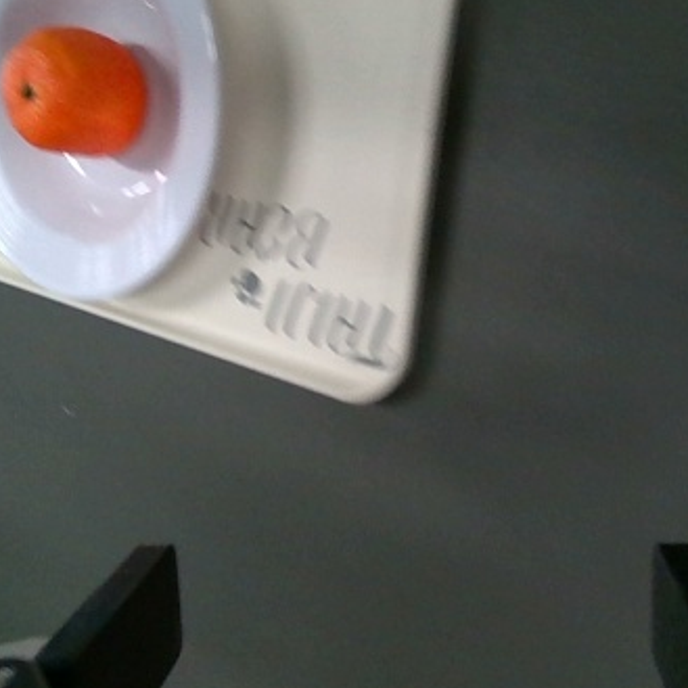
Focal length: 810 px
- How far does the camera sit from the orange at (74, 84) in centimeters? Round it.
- Its depth is about 41 centimeters.
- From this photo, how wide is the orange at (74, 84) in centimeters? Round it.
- Probably around 7 centimeters.
